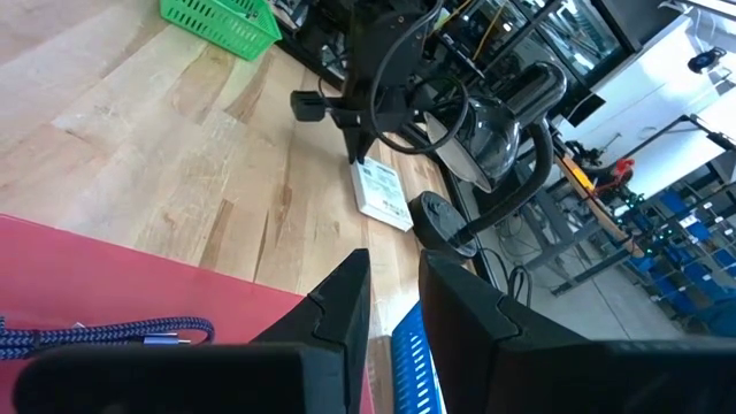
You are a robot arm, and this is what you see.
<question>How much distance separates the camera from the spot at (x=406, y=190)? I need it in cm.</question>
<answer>61.2 cm</answer>
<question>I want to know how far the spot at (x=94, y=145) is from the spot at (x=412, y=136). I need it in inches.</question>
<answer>22.8 in</answer>
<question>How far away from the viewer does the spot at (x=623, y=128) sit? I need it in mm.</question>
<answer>3945 mm</answer>
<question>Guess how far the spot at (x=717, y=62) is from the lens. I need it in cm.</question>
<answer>366.5 cm</answer>
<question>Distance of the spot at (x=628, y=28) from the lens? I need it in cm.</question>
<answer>395.2 cm</answer>
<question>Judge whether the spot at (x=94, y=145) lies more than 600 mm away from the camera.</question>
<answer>no</answer>
